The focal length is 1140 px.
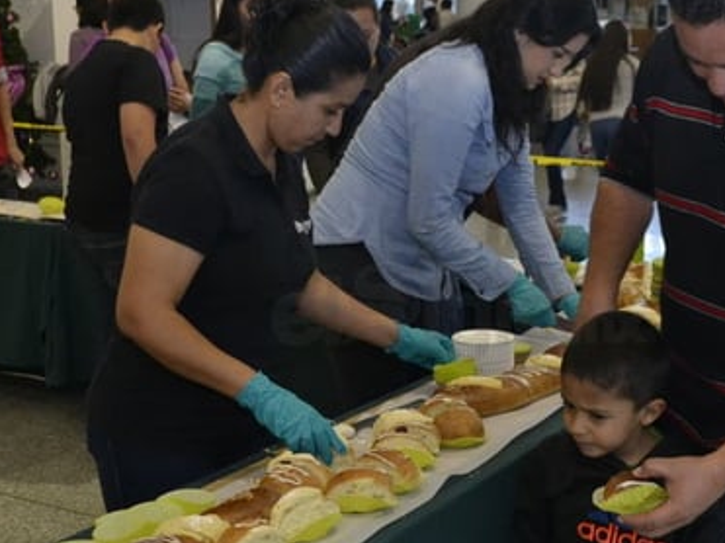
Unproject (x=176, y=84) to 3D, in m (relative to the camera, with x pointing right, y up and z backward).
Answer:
(-0.90, 0.91, -5.75)

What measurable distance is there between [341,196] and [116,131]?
49.5 inches

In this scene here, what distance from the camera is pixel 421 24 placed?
16167 millimetres

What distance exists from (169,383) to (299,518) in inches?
20.9

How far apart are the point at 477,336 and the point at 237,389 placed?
749 millimetres

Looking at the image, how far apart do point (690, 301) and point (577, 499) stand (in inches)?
14.7

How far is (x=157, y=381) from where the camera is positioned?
2091mm

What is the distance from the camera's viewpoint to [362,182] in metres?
2.62

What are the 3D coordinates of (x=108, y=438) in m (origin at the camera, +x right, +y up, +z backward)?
(-0.47, -0.31, -2.15)

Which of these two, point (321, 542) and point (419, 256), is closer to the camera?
point (321, 542)

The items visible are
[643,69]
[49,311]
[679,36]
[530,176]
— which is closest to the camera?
[679,36]

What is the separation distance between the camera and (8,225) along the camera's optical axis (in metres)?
4.55

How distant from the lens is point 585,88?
7.79 metres

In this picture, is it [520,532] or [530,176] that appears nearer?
[520,532]

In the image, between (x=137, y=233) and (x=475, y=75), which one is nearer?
(x=137, y=233)

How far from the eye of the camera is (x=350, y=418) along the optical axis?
229cm

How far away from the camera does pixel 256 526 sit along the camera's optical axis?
1.61 m

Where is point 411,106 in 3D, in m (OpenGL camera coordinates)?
(0.11, 0.35, -2.45)

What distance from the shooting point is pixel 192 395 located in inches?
82.9

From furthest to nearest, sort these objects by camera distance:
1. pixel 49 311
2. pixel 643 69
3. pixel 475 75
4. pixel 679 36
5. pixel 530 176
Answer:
pixel 49 311 > pixel 530 176 > pixel 475 75 > pixel 643 69 > pixel 679 36

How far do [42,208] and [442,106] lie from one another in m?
2.67

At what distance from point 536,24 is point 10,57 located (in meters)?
8.40

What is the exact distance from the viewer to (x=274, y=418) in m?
1.96
